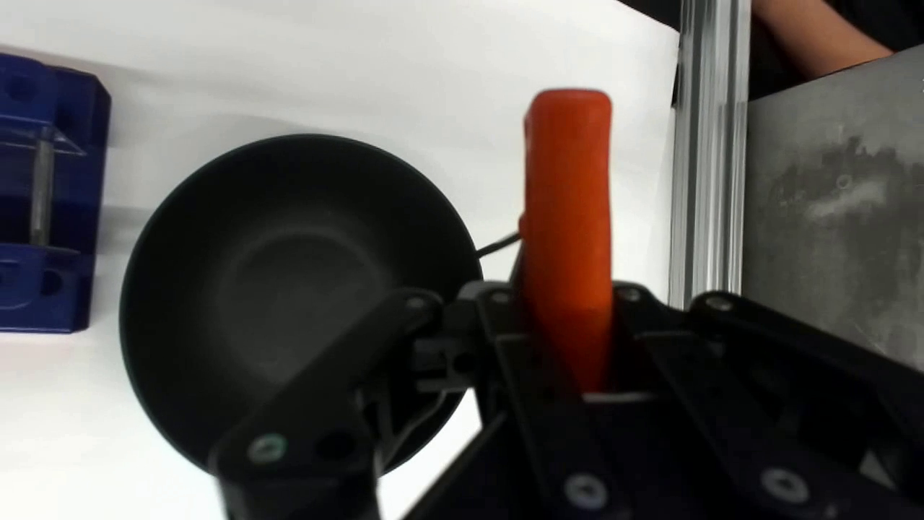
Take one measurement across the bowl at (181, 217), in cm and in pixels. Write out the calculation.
Actual size ≈ 16.1 cm
Edge pixels: (127, 371), (416, 170)
Size in the image = √((416 − 127)² + (371 − 170)²) = 352 px
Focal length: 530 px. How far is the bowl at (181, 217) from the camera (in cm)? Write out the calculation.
Distance = focal length × actual size / size in the image = 530 × 16.1 / 352 = 24.2 cm
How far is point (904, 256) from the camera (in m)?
0.30
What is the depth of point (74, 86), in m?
0.23
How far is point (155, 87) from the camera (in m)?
0.29
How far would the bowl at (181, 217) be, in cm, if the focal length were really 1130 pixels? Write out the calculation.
Distance = focal length × actual size / size in the image = 1130 × 16.1 / 352 = 51.7 cm
